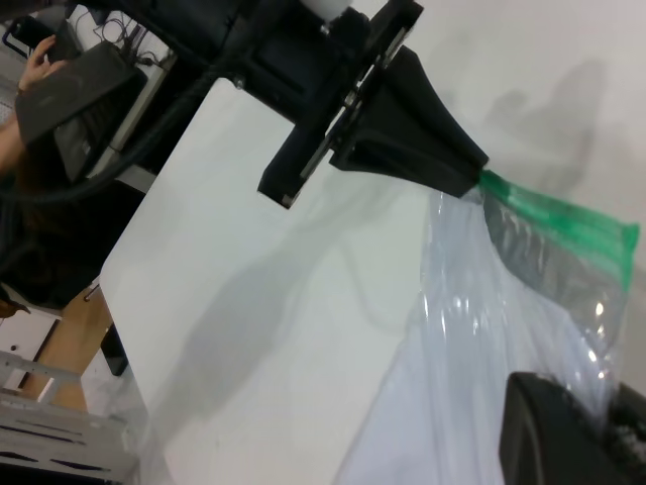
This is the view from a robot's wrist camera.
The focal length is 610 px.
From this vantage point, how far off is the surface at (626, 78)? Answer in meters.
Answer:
0.368 m
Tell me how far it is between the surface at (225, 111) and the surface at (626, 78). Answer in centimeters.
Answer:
48.5 cm
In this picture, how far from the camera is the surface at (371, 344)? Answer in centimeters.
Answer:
43.6 cm
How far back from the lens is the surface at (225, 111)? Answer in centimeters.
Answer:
74.7 cm
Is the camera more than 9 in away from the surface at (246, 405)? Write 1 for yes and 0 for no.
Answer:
1
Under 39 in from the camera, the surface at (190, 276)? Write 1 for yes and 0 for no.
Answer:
1
